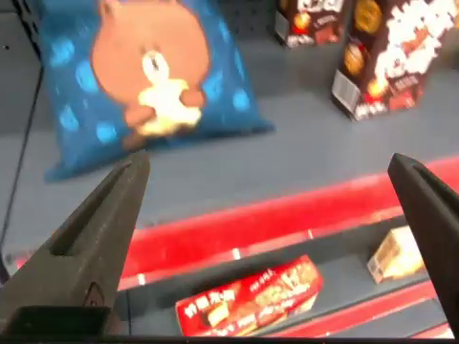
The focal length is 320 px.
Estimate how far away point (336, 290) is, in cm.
63.3
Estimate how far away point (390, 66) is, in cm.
29.6
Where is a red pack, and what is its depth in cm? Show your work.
Position in the image: (251, 304)
Opposite edges: (182, 329), (321, 278)
Apparent span = sqrt((321 - 182)**2 + (329 - 278)**2) = 148 px
Real span ~ 23.4 cm
Depth = focal length * real span / apparent span = 320 * 23.4 / 148 = 50.6 cm
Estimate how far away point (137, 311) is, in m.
0.57
